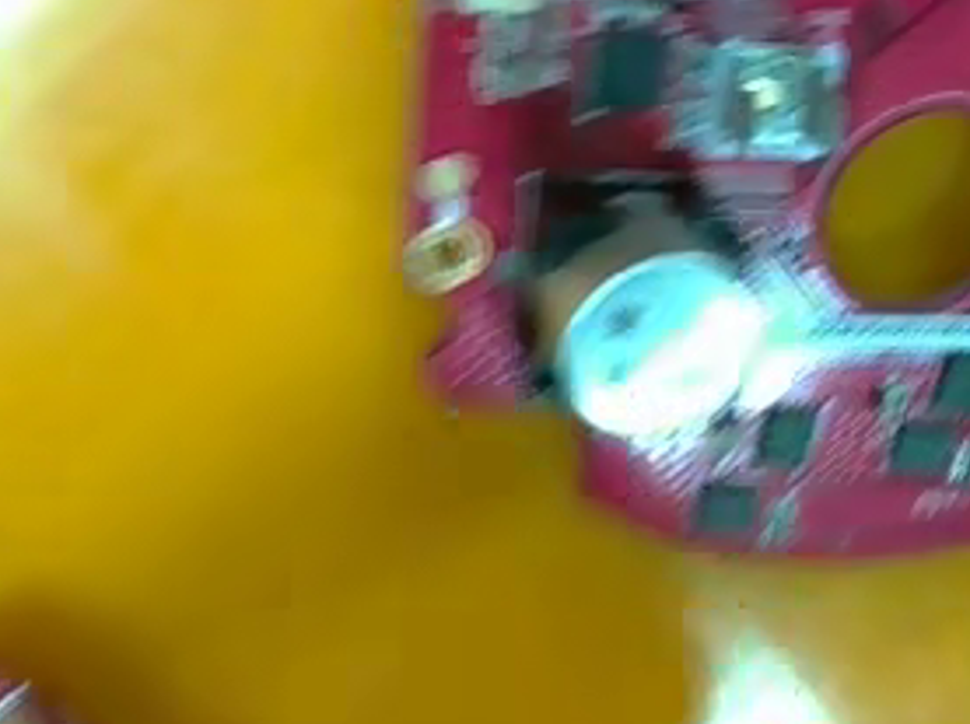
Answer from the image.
Please work out how wide the capacitor at (x=646, y=330) is. [inches] Digits only.
0.6
